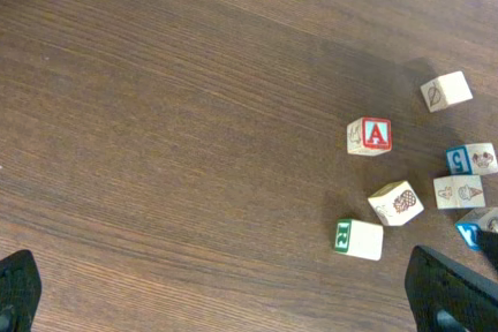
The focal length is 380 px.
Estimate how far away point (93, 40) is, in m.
0.367
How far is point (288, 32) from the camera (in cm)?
40.4
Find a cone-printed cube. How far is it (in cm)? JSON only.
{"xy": [459, 193], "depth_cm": 35.4}
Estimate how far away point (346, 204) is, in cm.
36.6
